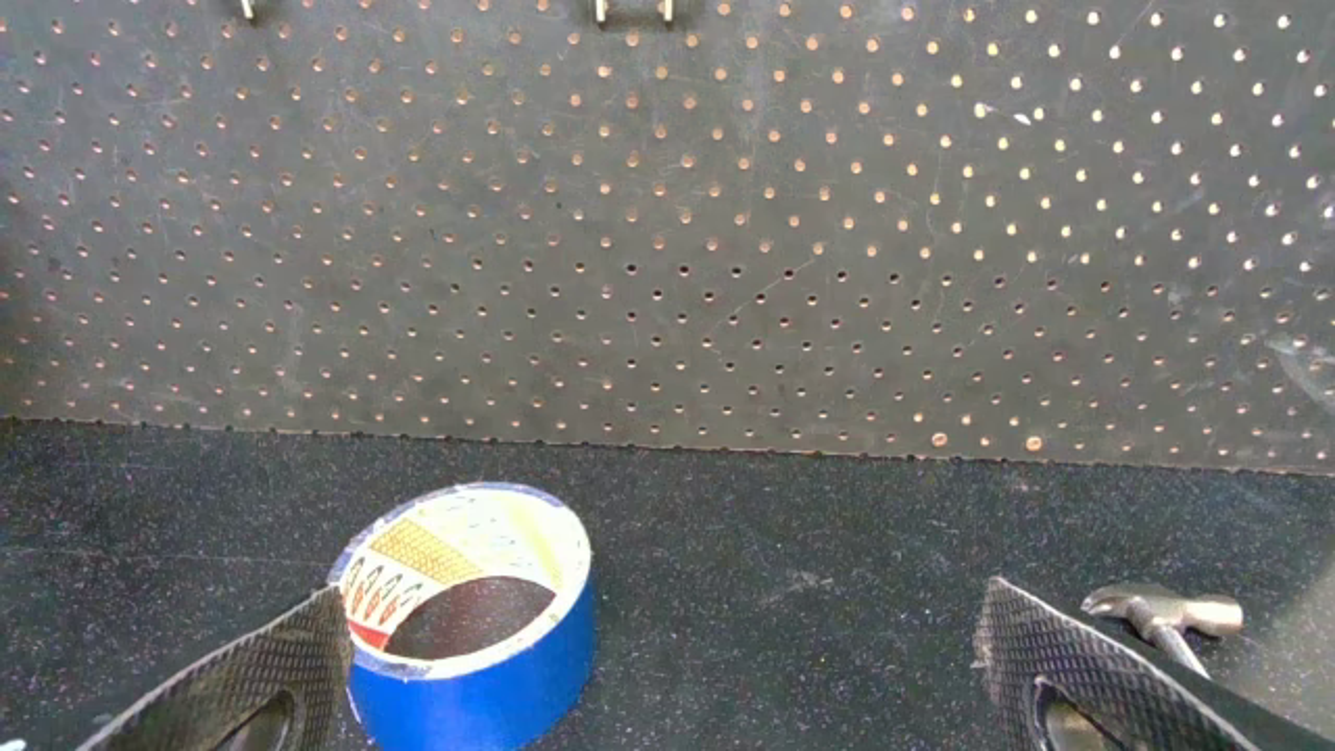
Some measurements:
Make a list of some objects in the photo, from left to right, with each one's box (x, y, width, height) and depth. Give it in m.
- blue tape roll: [330, 484, 264, 267]; 0.217 m
- silver hammer: [1081, 584, 162, 94]; 0.264 m

